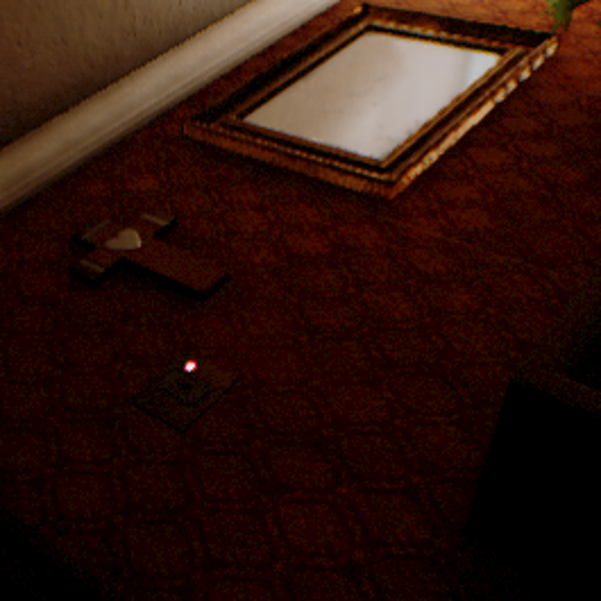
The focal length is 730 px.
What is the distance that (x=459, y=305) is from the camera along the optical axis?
2355 millimetres

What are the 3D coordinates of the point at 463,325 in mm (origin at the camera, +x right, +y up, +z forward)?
(469, -94, 2283)

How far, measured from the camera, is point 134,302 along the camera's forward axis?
2389 millimetres

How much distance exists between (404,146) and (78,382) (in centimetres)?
161

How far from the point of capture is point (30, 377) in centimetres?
212

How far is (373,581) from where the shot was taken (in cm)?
161

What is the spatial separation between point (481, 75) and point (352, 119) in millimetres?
603

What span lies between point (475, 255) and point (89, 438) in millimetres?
1391

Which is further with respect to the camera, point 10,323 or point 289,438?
point 10,323

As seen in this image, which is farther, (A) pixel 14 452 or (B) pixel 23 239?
(B) pixel 23 239

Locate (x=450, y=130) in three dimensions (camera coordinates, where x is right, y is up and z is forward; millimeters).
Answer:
(540, 611, 3043)

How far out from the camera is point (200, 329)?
2279mm

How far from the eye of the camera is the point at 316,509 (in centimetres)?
176

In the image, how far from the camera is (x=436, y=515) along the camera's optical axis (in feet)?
5.74

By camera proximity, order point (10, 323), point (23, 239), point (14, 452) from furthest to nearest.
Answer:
1. point (23, 239)
2. point (10, 323)
3. point (14, 452)

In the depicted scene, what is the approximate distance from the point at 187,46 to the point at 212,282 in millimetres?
1725

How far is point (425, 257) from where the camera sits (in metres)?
2.55

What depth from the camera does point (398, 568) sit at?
1.64 meters

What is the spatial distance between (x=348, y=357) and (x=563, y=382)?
0.86 metres

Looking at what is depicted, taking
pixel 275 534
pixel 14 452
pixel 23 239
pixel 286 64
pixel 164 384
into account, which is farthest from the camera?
pixel 286 64

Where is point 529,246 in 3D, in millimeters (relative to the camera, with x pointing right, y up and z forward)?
(722, 148, 2582)

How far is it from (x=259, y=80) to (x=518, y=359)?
1.93 metres

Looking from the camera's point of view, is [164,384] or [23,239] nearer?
[164,384]
